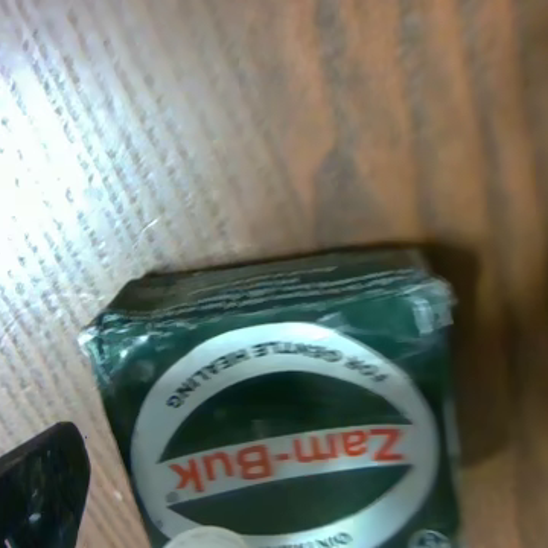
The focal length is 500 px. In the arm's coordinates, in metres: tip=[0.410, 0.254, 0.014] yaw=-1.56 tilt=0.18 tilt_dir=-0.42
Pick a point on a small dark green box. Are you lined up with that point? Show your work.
Small dark green box: at (283, 398)
Where the gripper would land: (323, 453)
Offset right in the image ≈ -0.008 m
Offset up in the image ≈ 0.013 m
Image right, in the arm's axes = (cos(yaw), sin(yaw)) = (cos(-1.56), sin(-1.56)) = (0.011, -1.000)
Image up, in the arm's axes = (-sin(yaw), cos(yaw)) = (1.000, 0.011)
Move = offset right * image right + offset up * image up = -0.008 * (0.011, -1.000) + 0.013 * (1.000, 0.011) = (0.013, 0.008) m
Goal = tip + move = (0.410, 0.254) + (0.013, 0.008) = (0.423, 0.262) m
Length of the move = sqrt(0.013^2 + 0.008^2) = 0.015 m
Lined up (within 0.02 m)? 0.015 < 0.02, so yes
